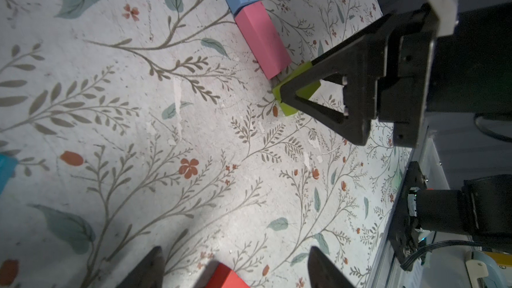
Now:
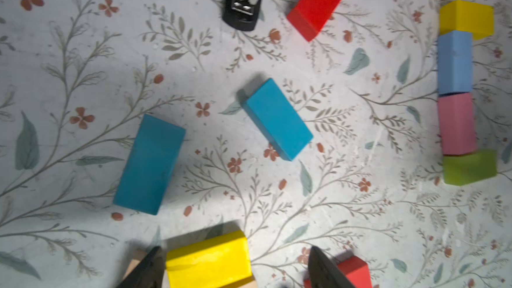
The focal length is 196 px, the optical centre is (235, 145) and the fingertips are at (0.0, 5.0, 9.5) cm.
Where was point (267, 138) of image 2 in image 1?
out of view
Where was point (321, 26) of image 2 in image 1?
out of view
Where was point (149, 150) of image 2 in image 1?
out of view
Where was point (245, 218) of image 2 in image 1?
out of view
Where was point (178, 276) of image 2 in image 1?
out of view
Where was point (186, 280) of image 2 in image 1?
out of view
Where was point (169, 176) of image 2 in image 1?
out of view
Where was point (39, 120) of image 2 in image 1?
out of view
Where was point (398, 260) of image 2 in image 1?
[275, 221]
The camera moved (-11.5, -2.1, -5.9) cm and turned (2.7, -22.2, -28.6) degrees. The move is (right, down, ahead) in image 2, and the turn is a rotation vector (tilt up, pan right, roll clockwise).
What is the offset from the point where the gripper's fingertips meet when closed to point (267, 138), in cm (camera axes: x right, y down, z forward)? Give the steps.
Same point in image 1: out of view, so can't triangulate
Depth ≈ 16.6 cm
Right of the camera = (x − centre x) × depth / focal length = (267 − 235) × 16.6 / 196 = 2.7 cm
Down from the camera = (y − centre y) × depth / focal length = (138 − 145) × 16.6 / 196 = -0.6 cm
Offset = (right, down, depth) − fingertips = (2.7, -0.6, 16.6) − (0.0, 5.0, 9.5) = (2.7, -5.6, 7.1) cm
Would closing now pinch that exact spot? no
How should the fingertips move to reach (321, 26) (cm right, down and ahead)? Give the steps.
Same point in image 1: out of view, so can't triangulate
Depth ≈ 16.5 cm
Right of the camera ≈ 7.3 cm
Down from the camera ≈ -9.4 cm
Offset = (right, down, depth) − fingertips = (7.3, -9.4, 16.5) − (0.0, 5.0, 9.5) = (7.3, -14.4, 7.0) cm
Would closing now pinch that exact spot? no
